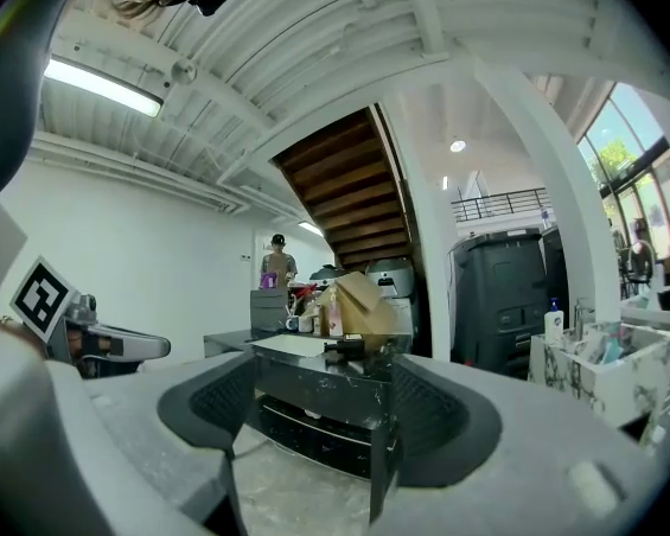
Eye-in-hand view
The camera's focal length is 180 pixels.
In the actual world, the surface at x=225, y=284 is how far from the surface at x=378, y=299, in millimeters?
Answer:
approximately 2415 mm
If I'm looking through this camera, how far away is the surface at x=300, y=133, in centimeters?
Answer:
approximately 150.7 cm
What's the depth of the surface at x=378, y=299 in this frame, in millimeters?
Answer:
approximately 1102 mm
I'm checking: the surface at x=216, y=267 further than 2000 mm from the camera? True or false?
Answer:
true
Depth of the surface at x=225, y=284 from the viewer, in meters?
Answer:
approximately 2.498 m
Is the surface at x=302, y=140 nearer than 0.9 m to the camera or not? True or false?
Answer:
false
